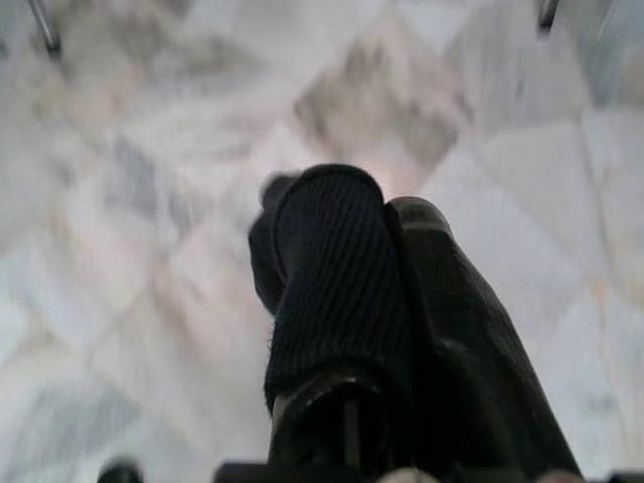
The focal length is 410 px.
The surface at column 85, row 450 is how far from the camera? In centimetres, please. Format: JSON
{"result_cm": 64.1}

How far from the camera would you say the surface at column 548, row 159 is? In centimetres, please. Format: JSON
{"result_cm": 78.2}

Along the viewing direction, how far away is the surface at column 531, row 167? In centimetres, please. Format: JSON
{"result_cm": 77.4}

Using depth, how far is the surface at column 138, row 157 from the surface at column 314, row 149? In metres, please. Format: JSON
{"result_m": 0.350}

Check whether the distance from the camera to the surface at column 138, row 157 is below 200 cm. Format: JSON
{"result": true}

